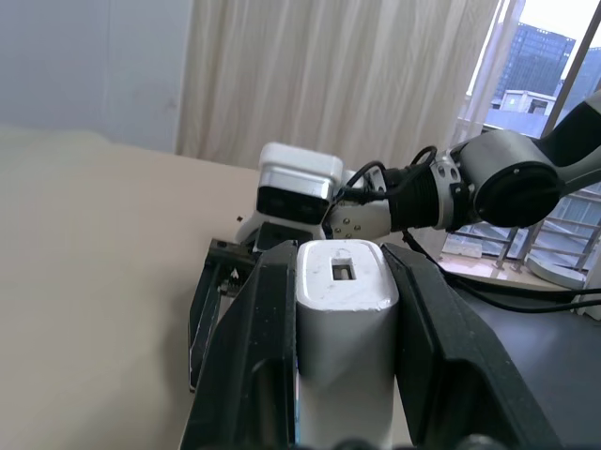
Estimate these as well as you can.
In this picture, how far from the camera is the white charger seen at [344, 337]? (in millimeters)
76 millimeters
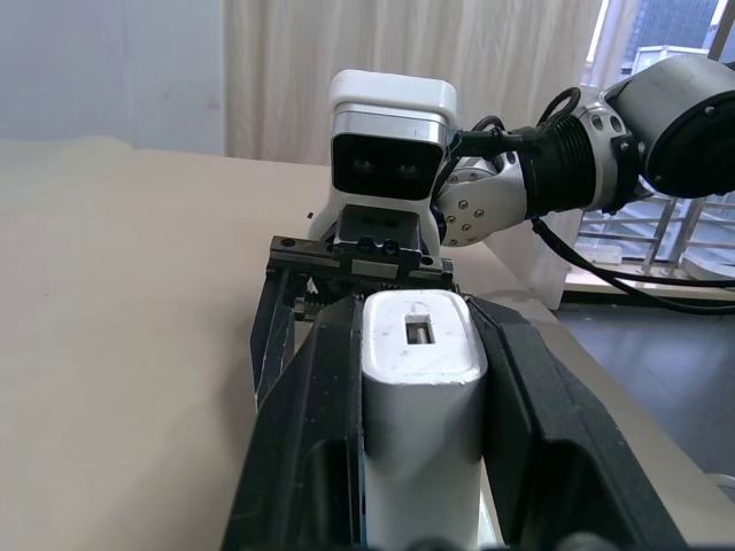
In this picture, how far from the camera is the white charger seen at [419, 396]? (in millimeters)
74 millimeters
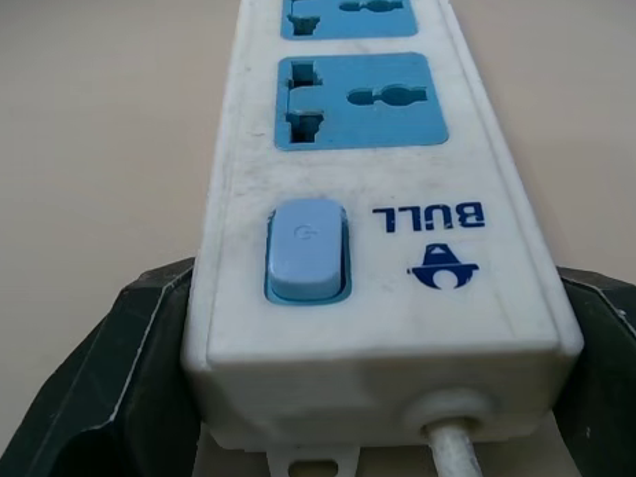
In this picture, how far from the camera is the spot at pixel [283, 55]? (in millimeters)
121 millimeters
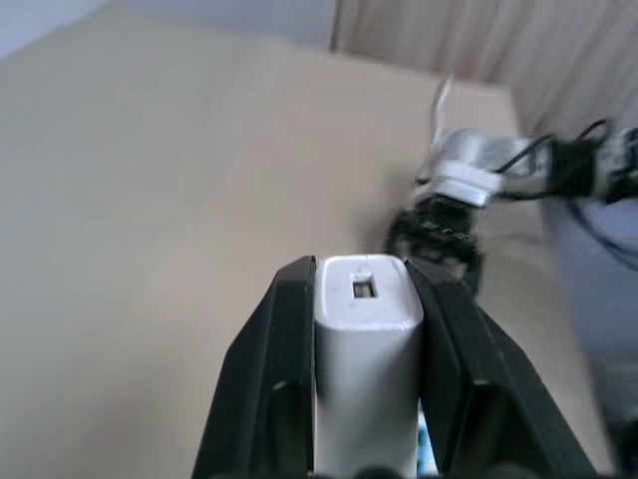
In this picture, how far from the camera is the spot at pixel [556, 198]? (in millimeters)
389 millimeters
